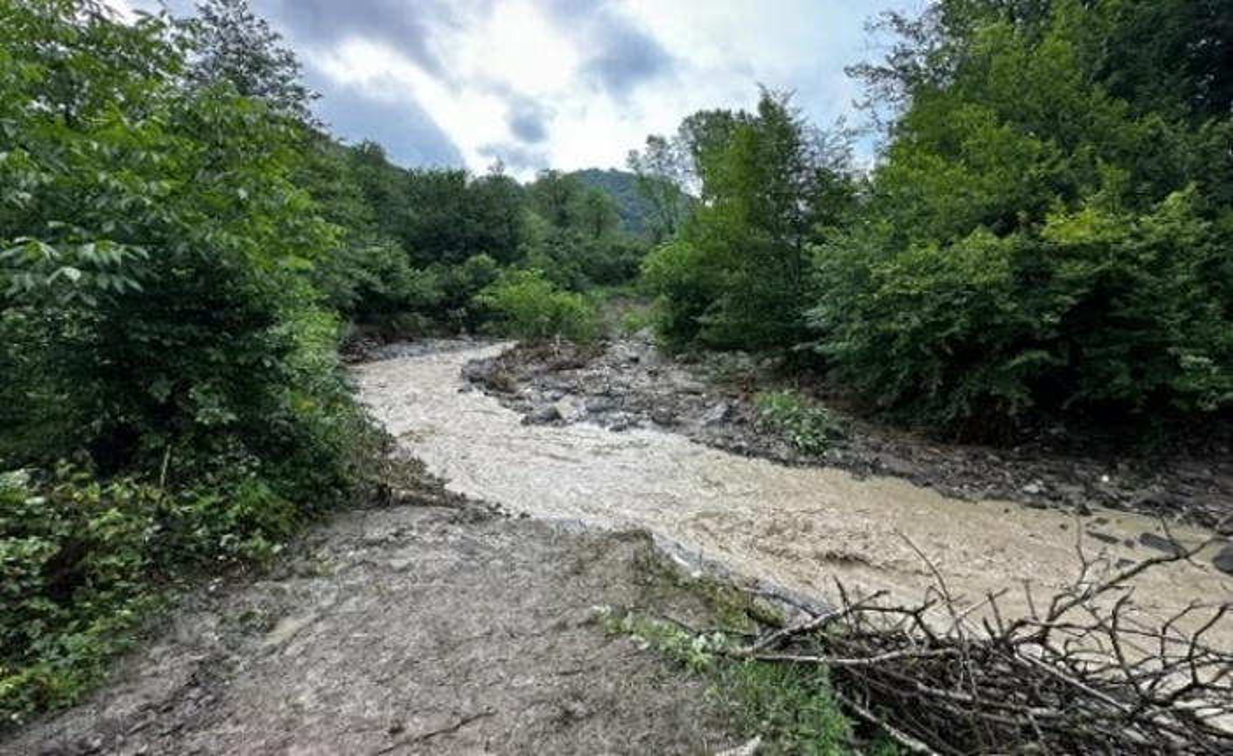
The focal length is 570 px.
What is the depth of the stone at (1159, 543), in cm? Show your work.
Edges: (1138, 536), (1186, 552)
Physical span ≈ 41.0 cm
Span in pixels = √((1186 − 1138)² + (552 − 536)²) = 51 px
Distance = focal length × physical span / span in pixels = 570 × 41.0 / 51 = 458.2 cm
